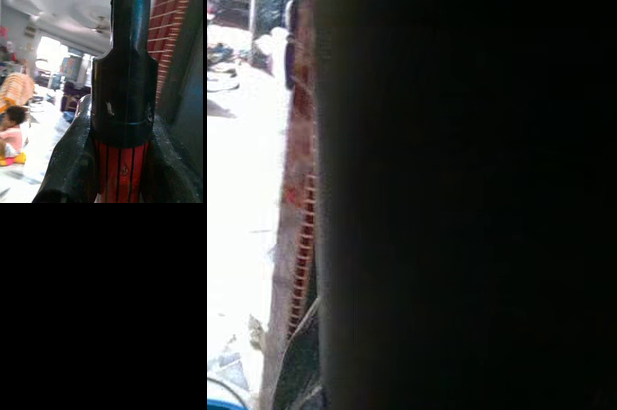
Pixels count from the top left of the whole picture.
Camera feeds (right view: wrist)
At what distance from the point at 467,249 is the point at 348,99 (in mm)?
25

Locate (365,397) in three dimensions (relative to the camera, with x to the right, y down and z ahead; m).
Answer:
(-0.007, 0.030, 0.071)

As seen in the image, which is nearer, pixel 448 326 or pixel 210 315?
pixel 448 326

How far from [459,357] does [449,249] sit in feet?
0.06

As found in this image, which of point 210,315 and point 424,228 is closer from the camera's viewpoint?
point 424,228

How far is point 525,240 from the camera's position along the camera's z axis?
0.06m

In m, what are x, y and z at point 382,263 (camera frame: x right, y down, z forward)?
(-0.004, 0.008, 0.065)

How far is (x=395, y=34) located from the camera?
56 millimetres

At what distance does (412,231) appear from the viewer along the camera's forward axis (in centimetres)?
6.2

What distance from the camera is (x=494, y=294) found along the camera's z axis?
64 mm

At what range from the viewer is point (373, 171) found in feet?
0.20

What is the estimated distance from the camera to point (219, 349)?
1099 millimetres

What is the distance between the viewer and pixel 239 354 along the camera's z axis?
1098 mm

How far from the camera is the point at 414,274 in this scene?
0.07 metres

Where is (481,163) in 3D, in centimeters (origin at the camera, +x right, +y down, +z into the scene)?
(0.9, -0.5, 5.9)

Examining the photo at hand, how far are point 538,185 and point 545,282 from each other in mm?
13

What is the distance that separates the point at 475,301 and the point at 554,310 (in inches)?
0.42

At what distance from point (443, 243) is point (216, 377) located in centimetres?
113.9

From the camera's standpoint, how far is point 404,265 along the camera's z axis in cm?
6.4
